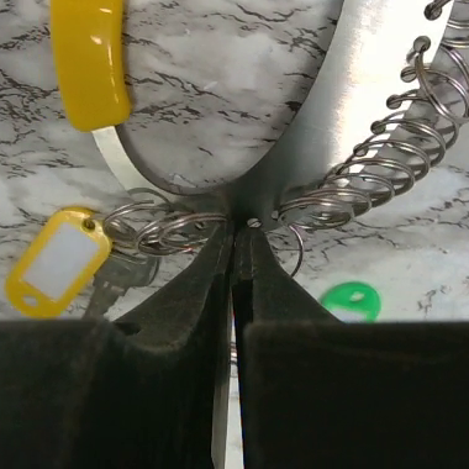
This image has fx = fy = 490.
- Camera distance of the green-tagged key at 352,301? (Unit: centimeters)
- About 17.6 cm
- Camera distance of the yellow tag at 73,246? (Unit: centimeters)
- About 15.7 cm
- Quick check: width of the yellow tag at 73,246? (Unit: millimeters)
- About 23 mm
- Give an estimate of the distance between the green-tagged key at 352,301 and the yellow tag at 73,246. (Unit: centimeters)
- About 9.9 cm
